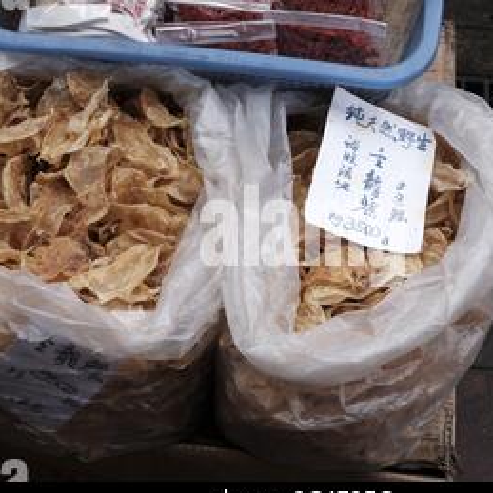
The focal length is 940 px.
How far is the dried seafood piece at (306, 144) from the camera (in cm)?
145.3
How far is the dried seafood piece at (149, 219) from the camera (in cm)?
132.6
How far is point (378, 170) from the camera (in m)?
1.371
